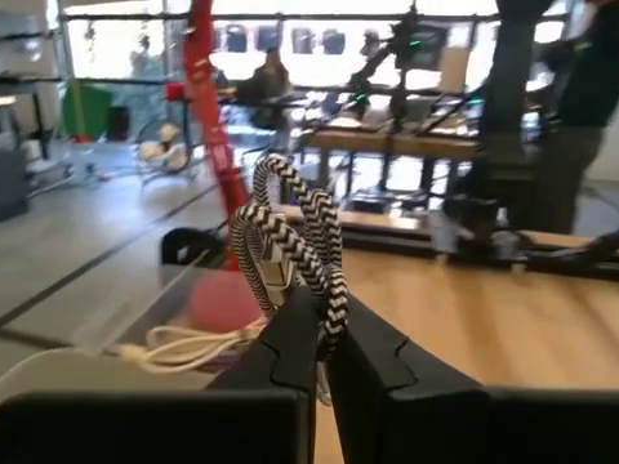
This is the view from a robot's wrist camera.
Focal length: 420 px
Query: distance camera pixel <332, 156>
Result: That's 76.0 inches.
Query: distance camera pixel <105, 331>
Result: That's 12.9 inches.
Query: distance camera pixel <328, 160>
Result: That's 76.3 inches.
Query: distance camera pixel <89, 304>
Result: That's 77.4 inches.
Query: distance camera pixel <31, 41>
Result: That's 134.1 inches.
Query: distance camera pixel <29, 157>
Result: That's 141.2 inches.
